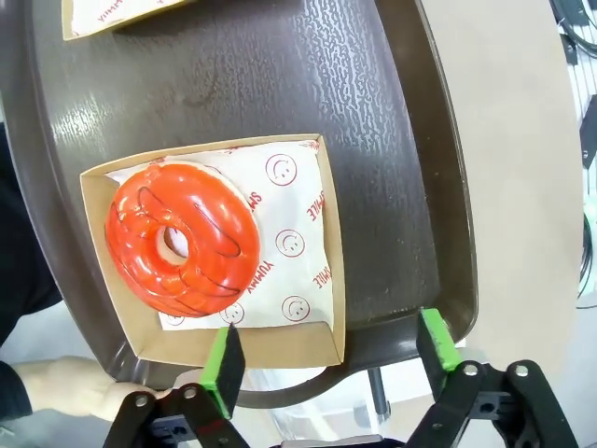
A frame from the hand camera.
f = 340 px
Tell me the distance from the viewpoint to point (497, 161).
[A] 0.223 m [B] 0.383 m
B

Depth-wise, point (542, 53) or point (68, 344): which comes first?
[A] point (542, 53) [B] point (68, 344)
A

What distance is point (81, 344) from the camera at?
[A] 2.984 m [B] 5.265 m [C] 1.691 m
C

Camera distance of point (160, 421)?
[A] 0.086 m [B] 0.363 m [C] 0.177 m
A

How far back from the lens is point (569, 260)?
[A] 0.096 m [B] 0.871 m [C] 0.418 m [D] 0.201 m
C

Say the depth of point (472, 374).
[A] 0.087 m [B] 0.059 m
A

